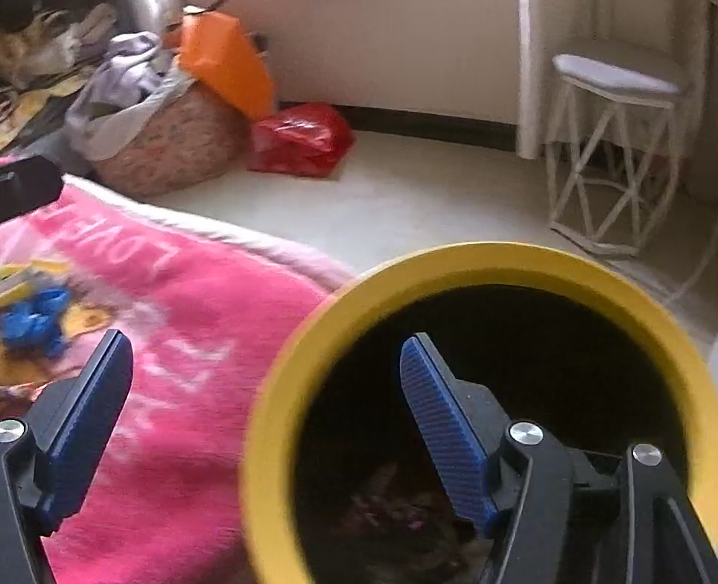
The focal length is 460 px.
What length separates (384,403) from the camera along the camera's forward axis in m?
0.29

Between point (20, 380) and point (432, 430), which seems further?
point (20, 380)

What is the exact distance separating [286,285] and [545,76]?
967 millimetres

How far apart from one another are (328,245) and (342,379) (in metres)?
0.96

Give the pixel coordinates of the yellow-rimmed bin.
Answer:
(365, 430)

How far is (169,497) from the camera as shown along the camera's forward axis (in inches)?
9.42

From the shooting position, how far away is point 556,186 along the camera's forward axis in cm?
115.3

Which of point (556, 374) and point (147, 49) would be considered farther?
point (147, 49)

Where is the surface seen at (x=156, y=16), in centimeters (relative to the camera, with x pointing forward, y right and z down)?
(147.0, -79.0, -111.1)

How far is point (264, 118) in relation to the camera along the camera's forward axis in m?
1.51

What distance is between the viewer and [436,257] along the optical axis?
0.28m

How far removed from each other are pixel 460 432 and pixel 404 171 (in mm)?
1400

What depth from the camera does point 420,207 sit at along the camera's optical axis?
4.193 ft

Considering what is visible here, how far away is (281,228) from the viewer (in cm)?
127.9

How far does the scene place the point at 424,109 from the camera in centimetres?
147.3

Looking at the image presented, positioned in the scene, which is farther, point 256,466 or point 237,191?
point 237,191

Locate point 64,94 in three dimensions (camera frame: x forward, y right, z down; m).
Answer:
(1.369, -1.123, -0.747)

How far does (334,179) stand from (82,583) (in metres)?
1.36
